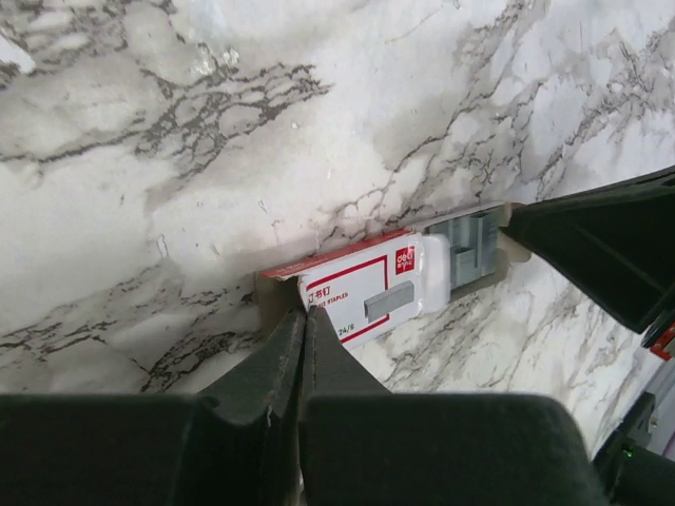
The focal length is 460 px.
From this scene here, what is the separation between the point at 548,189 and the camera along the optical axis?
278 millimetres

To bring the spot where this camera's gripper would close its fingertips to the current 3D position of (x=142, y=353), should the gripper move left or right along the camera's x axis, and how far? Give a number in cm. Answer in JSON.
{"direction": "left", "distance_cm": 4.8}

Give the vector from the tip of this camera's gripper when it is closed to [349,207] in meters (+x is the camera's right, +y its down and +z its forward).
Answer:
(0.014, -0.038, 0.027)

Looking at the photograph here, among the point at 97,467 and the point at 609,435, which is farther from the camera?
the point at 609,435

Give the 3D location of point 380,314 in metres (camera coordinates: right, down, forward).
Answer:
(0.016, 0.023, 0.174)

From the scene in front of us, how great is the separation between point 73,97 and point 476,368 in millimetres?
232

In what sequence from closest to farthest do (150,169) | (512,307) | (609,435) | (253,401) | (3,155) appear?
(253,401) → (3,155) → (150,169) → (512,307) → (609,435)

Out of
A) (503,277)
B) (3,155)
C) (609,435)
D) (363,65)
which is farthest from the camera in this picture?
(609,435)

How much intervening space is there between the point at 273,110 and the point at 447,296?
0.360 feet

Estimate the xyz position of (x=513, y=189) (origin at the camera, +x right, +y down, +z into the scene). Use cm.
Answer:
(9.6, -3.5, 25.2)

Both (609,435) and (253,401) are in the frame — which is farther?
(609,435)

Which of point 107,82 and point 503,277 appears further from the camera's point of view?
point 503,277

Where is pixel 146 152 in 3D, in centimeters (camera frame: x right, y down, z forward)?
(-5.2, -2.8, 12.4)

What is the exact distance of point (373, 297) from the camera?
0.170 metres

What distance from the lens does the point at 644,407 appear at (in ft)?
1.633

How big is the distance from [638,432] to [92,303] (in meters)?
0.570

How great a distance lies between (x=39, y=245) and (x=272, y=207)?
0.068 meters

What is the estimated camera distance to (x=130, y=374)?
13.2 centimetres

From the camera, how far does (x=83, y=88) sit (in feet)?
0.368

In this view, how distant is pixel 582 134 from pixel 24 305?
0.311m

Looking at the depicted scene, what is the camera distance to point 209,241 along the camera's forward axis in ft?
0.462

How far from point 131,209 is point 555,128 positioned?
24.3cm

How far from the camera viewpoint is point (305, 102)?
6.10 inches

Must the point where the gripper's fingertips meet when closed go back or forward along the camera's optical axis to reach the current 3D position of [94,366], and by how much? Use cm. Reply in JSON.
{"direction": "back", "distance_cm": 2.4}

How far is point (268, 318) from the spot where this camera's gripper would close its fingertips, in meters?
0.015

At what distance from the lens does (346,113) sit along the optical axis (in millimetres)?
167

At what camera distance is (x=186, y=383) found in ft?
0.474
